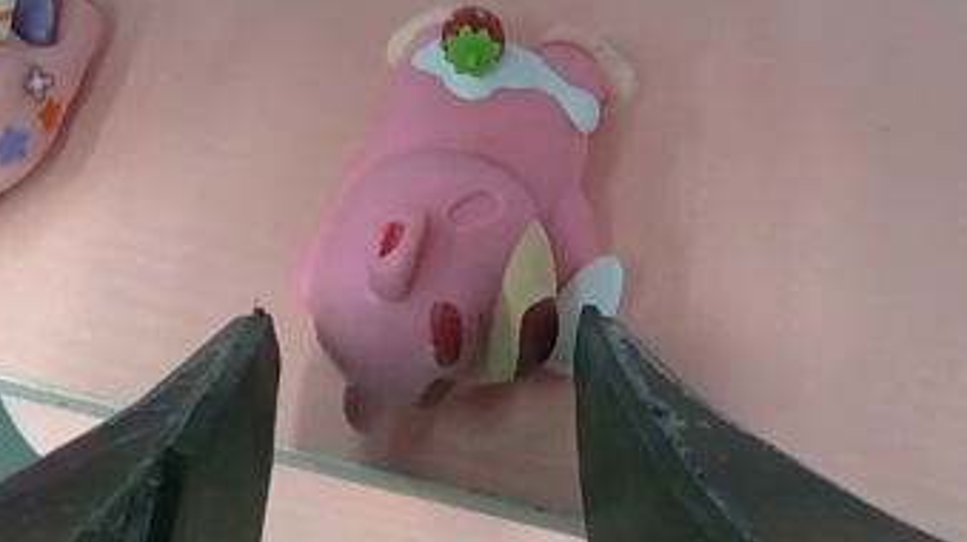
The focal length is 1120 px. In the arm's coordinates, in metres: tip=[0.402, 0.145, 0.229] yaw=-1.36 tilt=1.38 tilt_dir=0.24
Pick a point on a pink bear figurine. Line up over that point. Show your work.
Pink bear figurine: pixel (452, 269)
Where the gripper would land: (428, 337)
Gap right in the image ≈ 0.006 m
Gap up in the image ≈ 0.003 m
Image right, in the arm's axes = (cos(yaw), sin(yaw)) = (cos(-1.36), sin(-1.36)) = (0.209, -0.978)
Image up, in the arm's axes = (-sin(yaw), cos(yaw)) = (0.978, 0.209)
Move = gap right · image right + gap up · image up = 0.006 · (0.209, -0.978) + 0.003 · (0.978, 0.209) = (0.004, -0.005) m
Target = tip + move = (0.402, 0.145) + (0.004, -0.005) = (0.406, 0.140) m
Distance to move = √(0.004² + (-0.005)²) = 0.006 m
Lined up already (within 0.02 m)? 0.006 < 0.02, so yes
